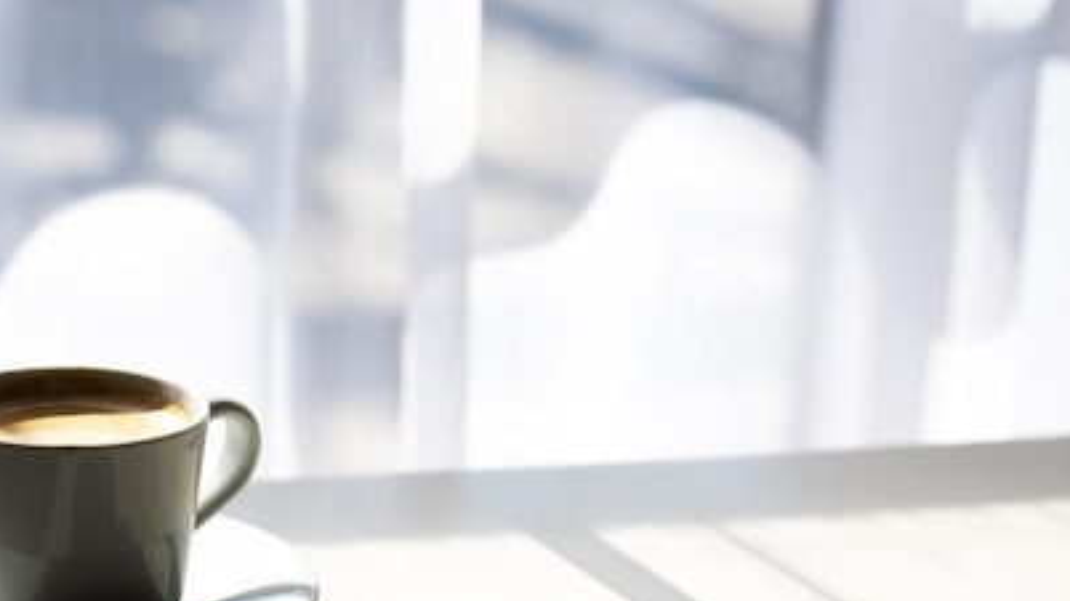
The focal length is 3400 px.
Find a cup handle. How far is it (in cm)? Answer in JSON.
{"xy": [227, 458], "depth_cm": 101.4}
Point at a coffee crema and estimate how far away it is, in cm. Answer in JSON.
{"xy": [75, 421], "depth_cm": 98.3}
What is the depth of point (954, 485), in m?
1.171
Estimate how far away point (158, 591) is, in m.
0.956
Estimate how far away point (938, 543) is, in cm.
111.0
